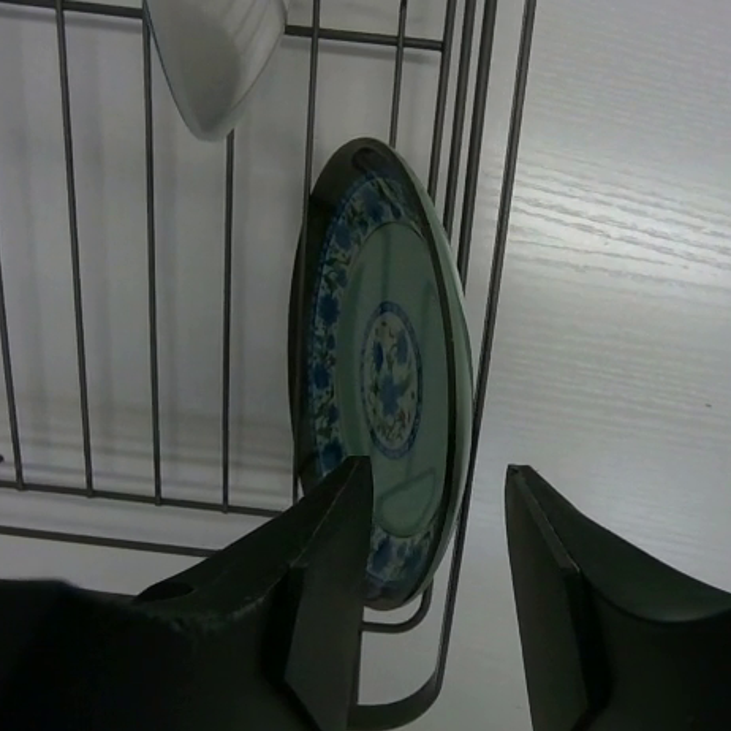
<question>Someone facing the camera is told to glance toward the white plate @ column 214, row 54. With 12 o'clock straight ahead, should they glance nearer 3 o'clock or 9 o'clock?</question>
<answer>3 o'clock</answer>
<question>Should someone behind the camera, looking the same way, grab the white plate @ column 214, row 54 with their left or right hand to avoid reaching across their body?</question>
<answer>left</answer>
